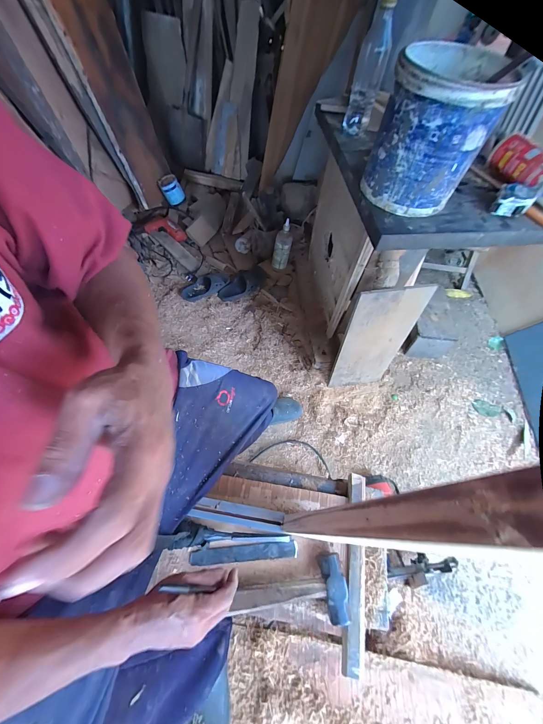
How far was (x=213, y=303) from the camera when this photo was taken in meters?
1.479

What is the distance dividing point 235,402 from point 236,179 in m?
2.154

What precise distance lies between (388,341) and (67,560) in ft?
3.655

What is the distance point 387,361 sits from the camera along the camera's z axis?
1204mm

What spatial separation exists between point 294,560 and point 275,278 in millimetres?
1343

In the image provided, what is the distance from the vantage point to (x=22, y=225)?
200mm

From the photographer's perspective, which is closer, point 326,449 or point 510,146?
point 510,146

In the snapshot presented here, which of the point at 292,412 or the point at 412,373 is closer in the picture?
the point at 292,412

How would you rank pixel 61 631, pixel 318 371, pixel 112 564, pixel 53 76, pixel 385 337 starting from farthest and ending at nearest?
pixel 53 76 → pixel 318 371 → pixel 385 337 → pixel 61 631 → pixel 112 564

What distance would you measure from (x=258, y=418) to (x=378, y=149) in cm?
57.9

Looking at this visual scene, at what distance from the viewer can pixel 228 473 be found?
62.5 cm

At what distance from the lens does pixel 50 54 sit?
1.402 m

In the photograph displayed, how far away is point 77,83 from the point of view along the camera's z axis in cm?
150.7

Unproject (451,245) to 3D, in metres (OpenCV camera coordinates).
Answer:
(0.342, -0.220, 0.528)

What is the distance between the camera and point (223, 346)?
53.85 inches

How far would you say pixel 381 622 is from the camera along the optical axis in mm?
534

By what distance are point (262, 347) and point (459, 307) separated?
3.921ft

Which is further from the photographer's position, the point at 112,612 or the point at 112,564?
the point at 112,612

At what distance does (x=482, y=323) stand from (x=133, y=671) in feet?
6.429

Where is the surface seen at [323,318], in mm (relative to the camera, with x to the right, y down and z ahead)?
(265, -216, 1397)

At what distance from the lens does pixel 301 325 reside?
145.0 cm

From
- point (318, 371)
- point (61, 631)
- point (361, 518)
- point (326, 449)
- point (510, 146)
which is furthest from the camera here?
point (318, 371)

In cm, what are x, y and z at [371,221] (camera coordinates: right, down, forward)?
(19.8, -27.9, 55.2)
